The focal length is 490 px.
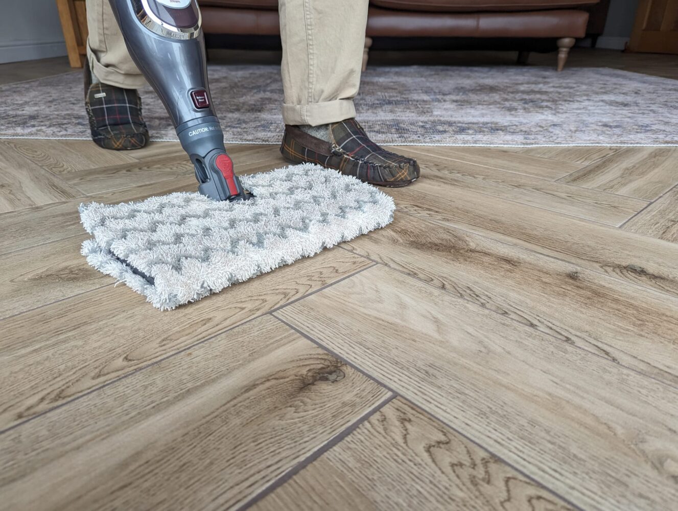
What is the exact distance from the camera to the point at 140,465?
0.29 m

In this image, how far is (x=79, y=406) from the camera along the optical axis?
337 mm

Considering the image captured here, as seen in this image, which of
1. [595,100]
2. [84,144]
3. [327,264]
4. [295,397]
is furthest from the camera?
[595,100]

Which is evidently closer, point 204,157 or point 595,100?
point 204,157

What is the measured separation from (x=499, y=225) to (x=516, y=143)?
1.57 feet

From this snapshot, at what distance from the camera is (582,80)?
2.00 metres

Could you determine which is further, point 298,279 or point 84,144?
point 84,144

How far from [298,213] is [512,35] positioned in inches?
80.4

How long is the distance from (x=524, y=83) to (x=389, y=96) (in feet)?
2.21

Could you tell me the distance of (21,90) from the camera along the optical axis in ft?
5.56

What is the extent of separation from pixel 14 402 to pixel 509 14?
2.40 metres

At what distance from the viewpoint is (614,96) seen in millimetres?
1578

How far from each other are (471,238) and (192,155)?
38 cm

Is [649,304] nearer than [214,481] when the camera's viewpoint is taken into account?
No

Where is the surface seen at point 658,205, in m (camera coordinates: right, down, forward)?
(0.47, -0.07, 0.72)

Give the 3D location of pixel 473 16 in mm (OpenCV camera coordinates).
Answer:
(596, -1059, 2193)

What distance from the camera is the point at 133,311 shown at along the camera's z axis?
0.45 meters

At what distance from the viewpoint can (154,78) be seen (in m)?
0.65

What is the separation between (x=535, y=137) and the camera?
1098 millimetres

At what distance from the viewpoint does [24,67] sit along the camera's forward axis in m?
2.46

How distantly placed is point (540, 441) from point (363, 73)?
2101 mm

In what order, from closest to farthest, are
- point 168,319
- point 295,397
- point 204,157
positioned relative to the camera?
point 295,397 → point 168,319 → point 204,157

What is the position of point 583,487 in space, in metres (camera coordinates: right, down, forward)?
(0.14, 0.13, 0.28)
